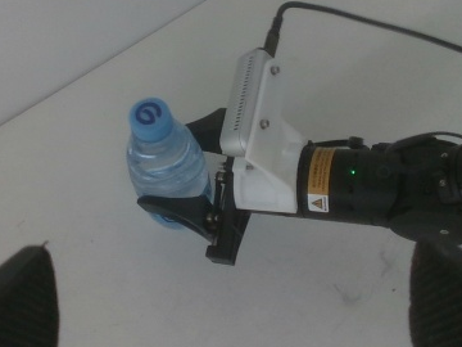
Query: how far r the fingers from the bottle near [166, 158]
Measure in millimetres.
Result: ~346 mm
